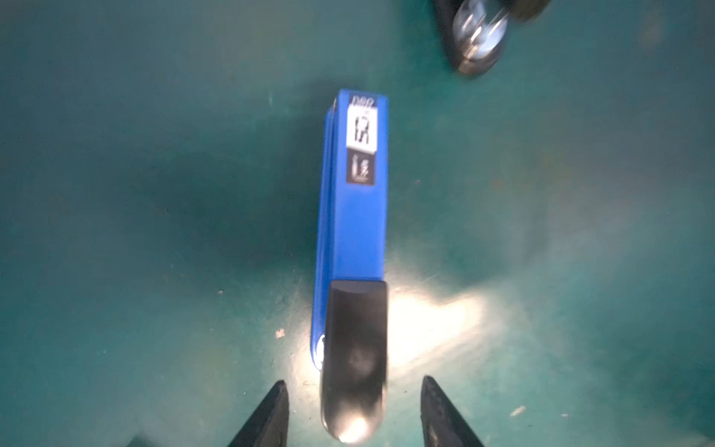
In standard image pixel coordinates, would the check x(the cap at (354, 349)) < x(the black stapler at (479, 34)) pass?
Yes

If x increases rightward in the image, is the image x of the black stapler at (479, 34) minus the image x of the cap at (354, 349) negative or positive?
Positive

